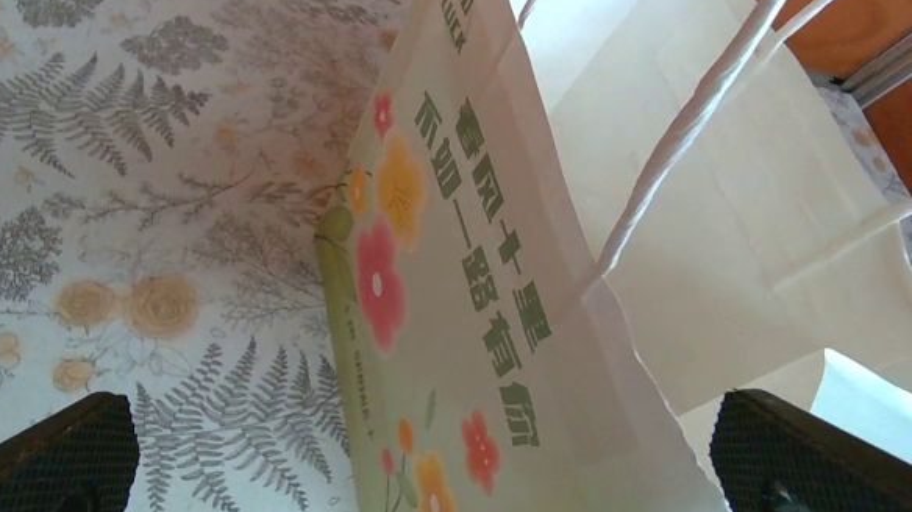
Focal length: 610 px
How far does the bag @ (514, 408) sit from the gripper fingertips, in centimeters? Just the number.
10.5

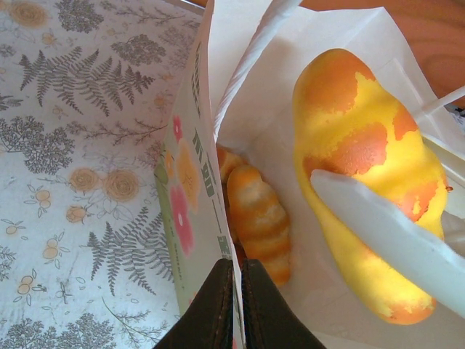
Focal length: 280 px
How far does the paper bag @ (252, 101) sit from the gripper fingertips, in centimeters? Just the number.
17.1

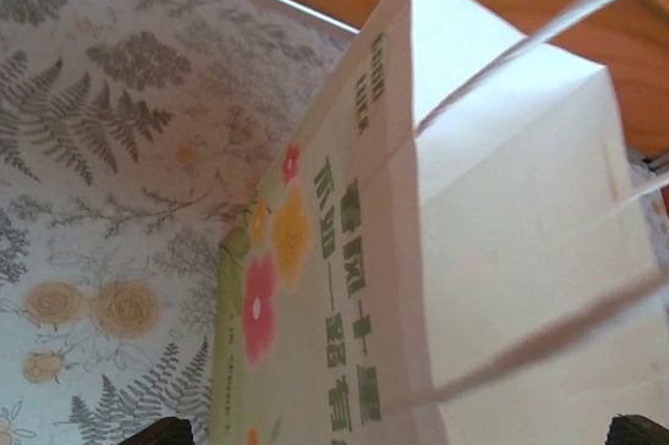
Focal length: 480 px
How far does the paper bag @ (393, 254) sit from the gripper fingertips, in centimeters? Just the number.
6.4

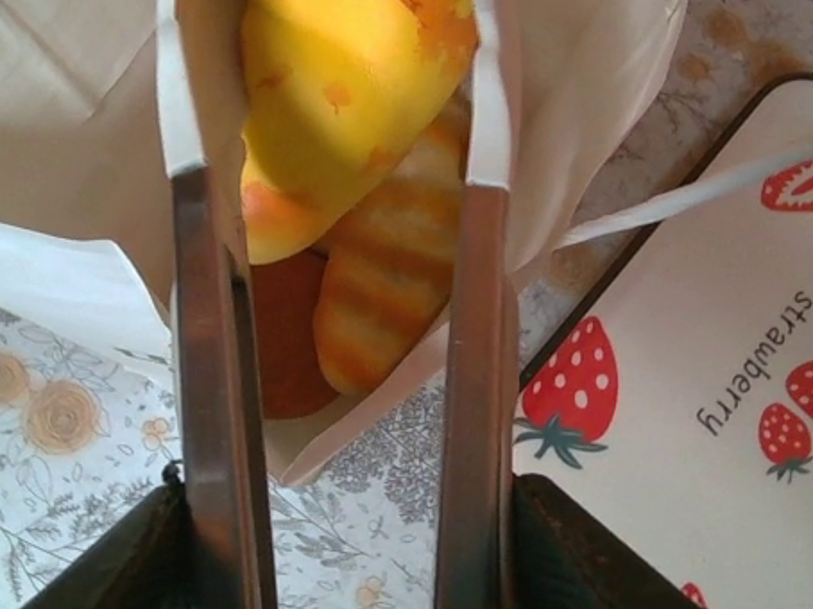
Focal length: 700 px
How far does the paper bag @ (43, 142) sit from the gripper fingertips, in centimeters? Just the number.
13.5

